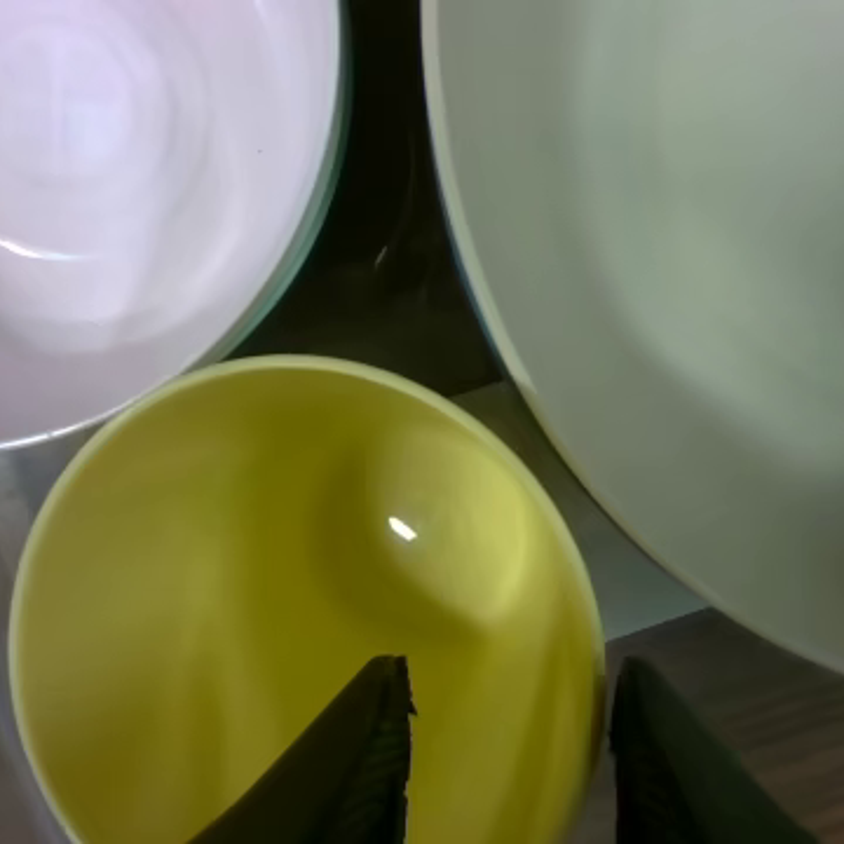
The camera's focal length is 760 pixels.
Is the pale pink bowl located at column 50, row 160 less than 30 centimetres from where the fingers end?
yes
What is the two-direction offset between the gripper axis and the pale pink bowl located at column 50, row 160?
8.9 centimetres left, 5.4 centimetres up
